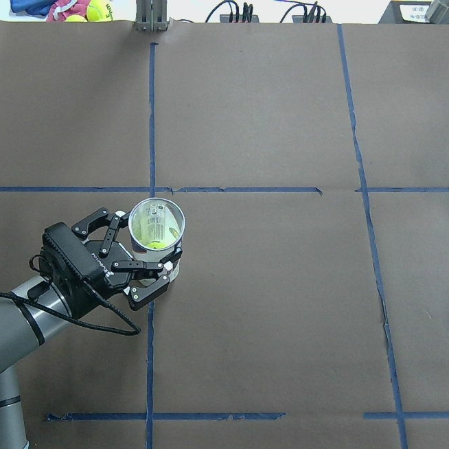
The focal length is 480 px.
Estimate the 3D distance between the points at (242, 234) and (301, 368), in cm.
24.9
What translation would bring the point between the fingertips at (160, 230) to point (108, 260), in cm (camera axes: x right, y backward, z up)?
-6.8, 5.0, -4.1
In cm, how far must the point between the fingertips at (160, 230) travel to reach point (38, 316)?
21.4
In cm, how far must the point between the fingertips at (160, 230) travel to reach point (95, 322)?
23.4
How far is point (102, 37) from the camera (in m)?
1.025
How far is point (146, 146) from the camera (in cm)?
93.0
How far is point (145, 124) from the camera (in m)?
0.944
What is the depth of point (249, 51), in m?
1.015
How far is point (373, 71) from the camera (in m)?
0.994
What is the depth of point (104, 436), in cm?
74.4
